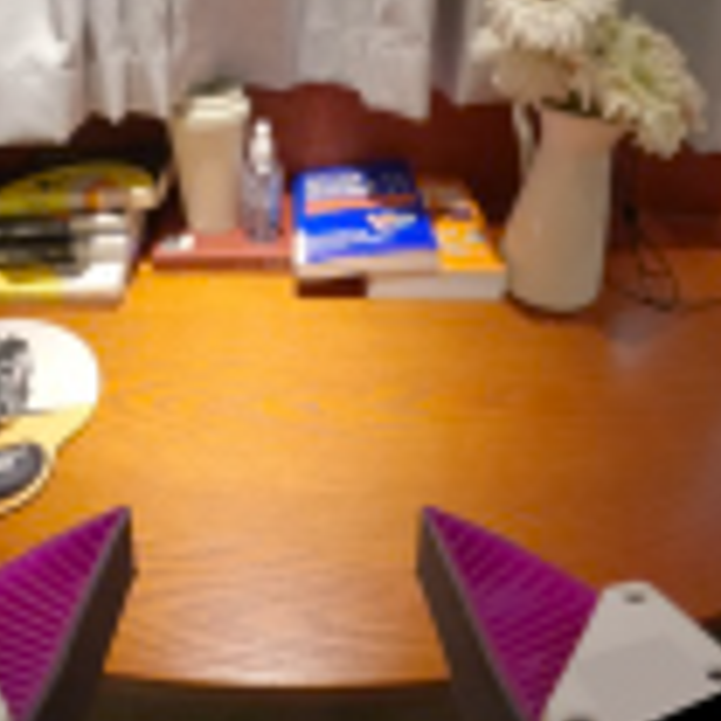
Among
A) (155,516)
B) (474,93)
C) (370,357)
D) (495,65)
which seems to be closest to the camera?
(155,516)

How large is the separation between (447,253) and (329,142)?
22.7 cm

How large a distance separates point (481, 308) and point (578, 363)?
12.3 cm

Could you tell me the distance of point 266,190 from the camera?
61.8cm

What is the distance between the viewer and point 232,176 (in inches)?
24.76

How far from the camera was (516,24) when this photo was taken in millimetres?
419

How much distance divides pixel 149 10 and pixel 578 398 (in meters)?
0.530

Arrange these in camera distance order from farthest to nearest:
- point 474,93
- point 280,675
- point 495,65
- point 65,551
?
point 474,93, point 495,65, point 280,675, point 65,551

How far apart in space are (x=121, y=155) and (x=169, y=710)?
0.975 m

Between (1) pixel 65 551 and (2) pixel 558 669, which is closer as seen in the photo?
(2) pixel 558 669

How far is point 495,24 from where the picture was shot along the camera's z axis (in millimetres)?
447

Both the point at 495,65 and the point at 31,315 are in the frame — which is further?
the point at 31,315

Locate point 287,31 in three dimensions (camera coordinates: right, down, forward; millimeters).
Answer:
(-69, -347, 573)

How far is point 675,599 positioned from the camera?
389 millimetres

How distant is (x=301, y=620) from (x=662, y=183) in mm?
783

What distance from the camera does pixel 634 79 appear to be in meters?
0.436

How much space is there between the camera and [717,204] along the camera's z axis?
0.839 m

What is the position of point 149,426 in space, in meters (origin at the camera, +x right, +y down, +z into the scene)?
(-0.175, 0.058, 0.487)

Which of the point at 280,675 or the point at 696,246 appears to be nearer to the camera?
the point at 280,675

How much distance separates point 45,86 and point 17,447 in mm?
313

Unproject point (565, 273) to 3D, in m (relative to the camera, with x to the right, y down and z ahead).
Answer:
(0.218, -0.085, 0.612)

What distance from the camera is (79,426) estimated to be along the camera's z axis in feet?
1.555

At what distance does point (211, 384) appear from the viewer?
529 mm
